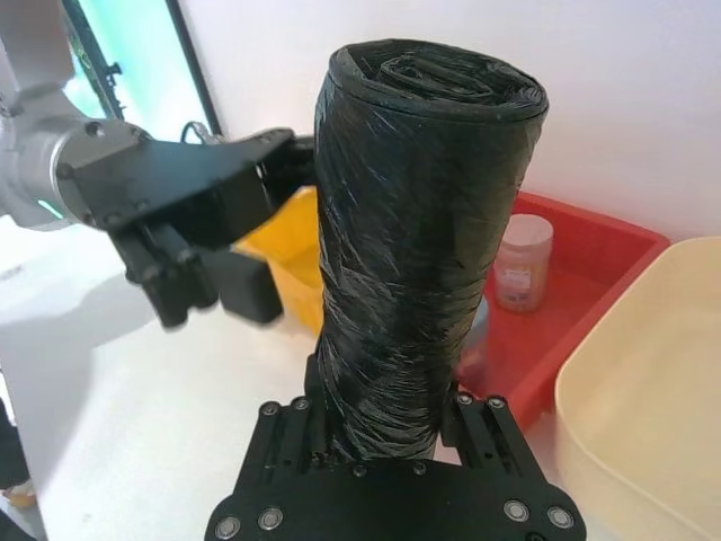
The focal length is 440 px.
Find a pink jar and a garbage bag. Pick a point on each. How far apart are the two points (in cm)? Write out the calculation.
Pink jar: at (524, 253), depth ≈ 37.2 cm
Garbage bag: at (429, 126), depth ≈ 7.8 cm
Offset in the image plane ≈ 12.5 cm
Depth offset = 37.2 − 7.8 = 29.4 cm
Straight-line distance = √(offset in the image plane² + depth offset²) = √(12.5² + 29.4²) = 31.9 cm
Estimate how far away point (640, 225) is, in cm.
40.5
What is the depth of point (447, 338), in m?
0.12
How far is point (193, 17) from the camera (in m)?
0.82
